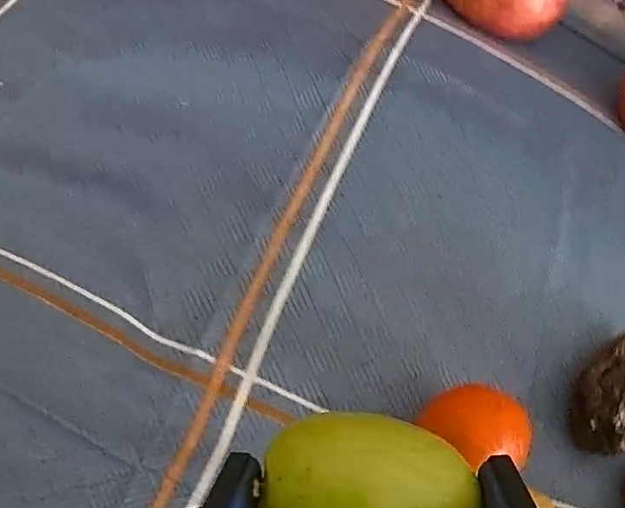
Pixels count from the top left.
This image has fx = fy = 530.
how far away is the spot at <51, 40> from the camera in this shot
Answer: 21.6 centimetres
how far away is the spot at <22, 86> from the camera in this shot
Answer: 20.1 centimetres
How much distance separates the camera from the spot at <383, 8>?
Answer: 26.6 centimetres
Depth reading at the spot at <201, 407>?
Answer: 16.1 centimetres
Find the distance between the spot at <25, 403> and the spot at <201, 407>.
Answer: 5.9 centimetres
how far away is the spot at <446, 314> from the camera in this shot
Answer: 19.3 centimetres
